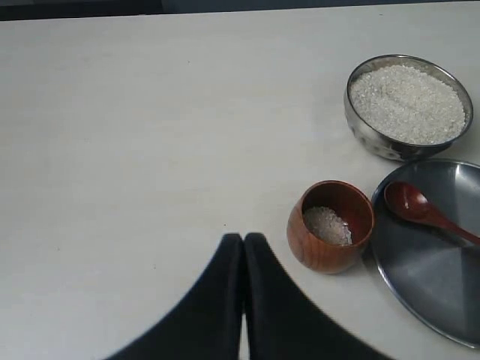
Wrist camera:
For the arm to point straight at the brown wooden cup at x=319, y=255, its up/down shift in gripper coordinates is 0.118 m down.
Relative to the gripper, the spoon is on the right.
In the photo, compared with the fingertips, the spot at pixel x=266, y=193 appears higher.
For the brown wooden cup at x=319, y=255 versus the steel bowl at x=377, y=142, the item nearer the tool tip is the brown wooden cup.
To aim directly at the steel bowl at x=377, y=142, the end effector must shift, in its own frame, down.
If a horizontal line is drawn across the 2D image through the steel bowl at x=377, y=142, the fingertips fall below it.
